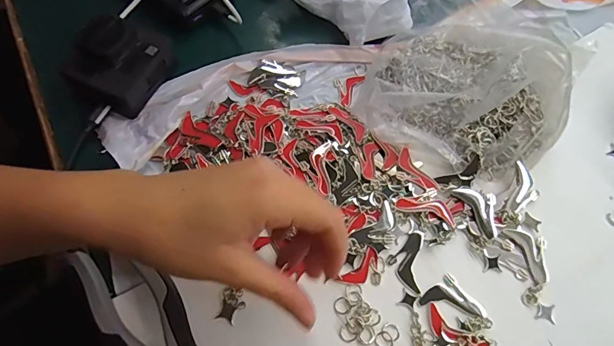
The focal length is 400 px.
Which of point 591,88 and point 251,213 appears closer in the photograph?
point 251,213

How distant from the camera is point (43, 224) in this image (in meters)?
0.219

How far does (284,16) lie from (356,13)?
0.299 ft

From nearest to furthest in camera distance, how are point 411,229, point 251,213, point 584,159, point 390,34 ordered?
point 251,213, point 411,229, point 584,159, point 390,34

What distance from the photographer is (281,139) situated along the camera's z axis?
356 mm

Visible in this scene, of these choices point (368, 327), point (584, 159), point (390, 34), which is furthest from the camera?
point (390, 34)

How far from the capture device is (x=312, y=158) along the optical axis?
1.125 feet

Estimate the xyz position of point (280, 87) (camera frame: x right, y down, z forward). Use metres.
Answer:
(-0.025, -0.081, 0.384)

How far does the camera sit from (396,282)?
30.6cm

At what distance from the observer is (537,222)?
33.0cm

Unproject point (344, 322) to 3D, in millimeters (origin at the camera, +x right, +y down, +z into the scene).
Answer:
(27, 108, 292)

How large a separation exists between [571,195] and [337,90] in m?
0.222

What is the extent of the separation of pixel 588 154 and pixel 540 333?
0.560ft

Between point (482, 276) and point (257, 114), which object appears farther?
point (257, 114)

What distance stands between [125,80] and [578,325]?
1.331ft

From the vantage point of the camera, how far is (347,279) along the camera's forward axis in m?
0.305

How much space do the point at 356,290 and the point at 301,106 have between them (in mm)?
173

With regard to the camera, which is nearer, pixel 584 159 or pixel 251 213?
pixel 251 213

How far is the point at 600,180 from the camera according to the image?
0.350m

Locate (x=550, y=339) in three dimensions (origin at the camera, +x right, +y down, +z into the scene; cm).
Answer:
(17.5, 12.0, 29.1)

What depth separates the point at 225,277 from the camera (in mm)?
210

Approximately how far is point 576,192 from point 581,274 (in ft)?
0.230

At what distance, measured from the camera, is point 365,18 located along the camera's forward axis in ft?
1.202
